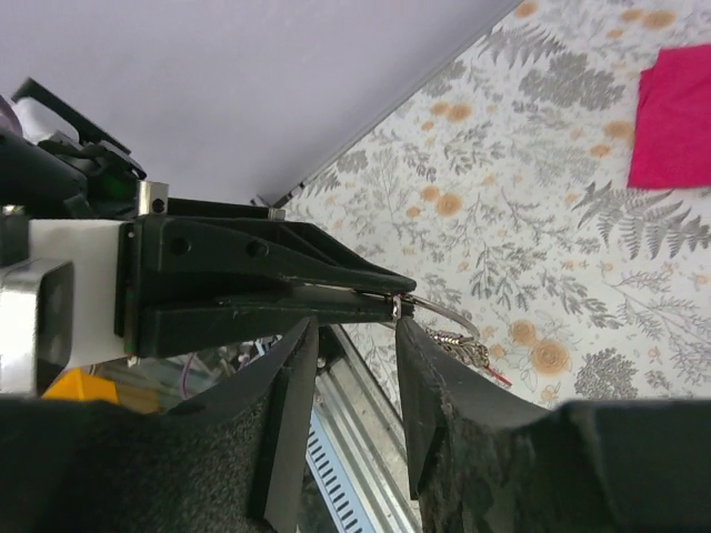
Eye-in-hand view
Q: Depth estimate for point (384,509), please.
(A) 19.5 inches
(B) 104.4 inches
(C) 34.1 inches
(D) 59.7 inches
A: (A)
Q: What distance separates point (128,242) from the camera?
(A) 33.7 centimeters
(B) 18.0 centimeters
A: (B)
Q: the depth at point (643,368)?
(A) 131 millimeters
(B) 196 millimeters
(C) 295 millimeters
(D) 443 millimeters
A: (D)
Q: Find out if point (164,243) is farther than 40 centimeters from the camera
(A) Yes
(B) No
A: (B)
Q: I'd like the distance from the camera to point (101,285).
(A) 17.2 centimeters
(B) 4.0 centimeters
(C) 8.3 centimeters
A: (A)
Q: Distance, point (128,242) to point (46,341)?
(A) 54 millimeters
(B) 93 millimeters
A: (A)
